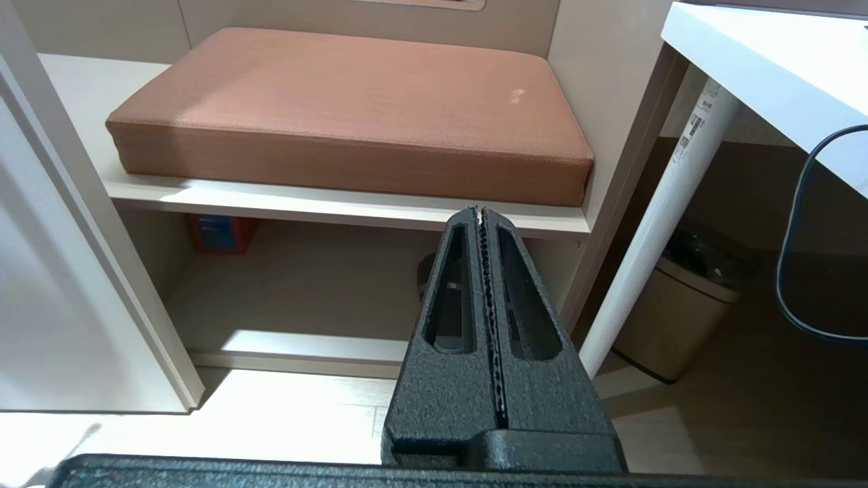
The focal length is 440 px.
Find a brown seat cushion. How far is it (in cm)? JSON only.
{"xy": [281, 107], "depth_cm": 63.3}
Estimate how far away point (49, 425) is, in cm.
77.2
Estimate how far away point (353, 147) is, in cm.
60.1
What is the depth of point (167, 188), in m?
0.625
